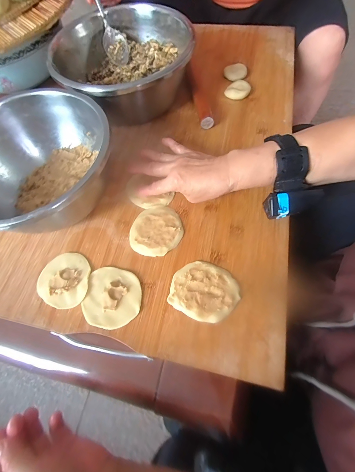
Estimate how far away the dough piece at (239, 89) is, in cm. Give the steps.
Opposite edges: (224, 91), (250, 91)
Actual span ≈ 5.2 cm
Apparent span = 250 − 224 = 26 px
Focal length ≈ 230 px
Distance = focal length × actual span / apparent span = 230 × 5.2 / 26 = 46.0 cm
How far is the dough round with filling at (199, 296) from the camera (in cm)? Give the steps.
Opposite edges: (173, 276), (234, 307)
Actual span ≈ 9.2 cm
Apparent span = √((234 − 173)² + (307 − 276)²) = 68 px
Distance = focal length × actual span / apparent span = 230 × 9.2 / 68 = 31.1 cm
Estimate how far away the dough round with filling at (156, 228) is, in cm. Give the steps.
Opposite edges: (129, 231), (183, 231)
Actual span ≈ 8.1 cm
Apparent span = 183 − 129 = 54 px
Distance = focal length × actual span / apparent span = 230 × 8.1 / 54 = 34.5 cm
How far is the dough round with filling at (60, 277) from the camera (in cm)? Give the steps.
Opposite edges: (65, 253), (65, 309)
Actual span ≈ 8.0 cm
Apparent span = 309 − 253 = 56 px
Distance = focal length × actual span / apparent span = 230 × 8.0 / 56 = 32.9 cm
